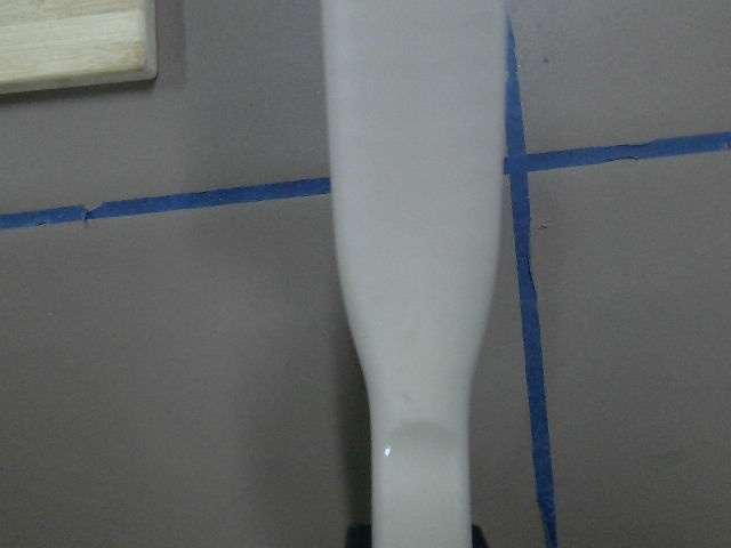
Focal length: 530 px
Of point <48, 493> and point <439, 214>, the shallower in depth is point <439, 214>.
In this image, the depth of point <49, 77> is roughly 322 mm.
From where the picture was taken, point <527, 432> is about 306 mm away.
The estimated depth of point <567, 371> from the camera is 303 mm.
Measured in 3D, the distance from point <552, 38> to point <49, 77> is 301 mm.
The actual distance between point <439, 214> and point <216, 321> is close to 242 mm.
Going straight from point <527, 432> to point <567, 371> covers 42 mm.
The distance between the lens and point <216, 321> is 327 mm.
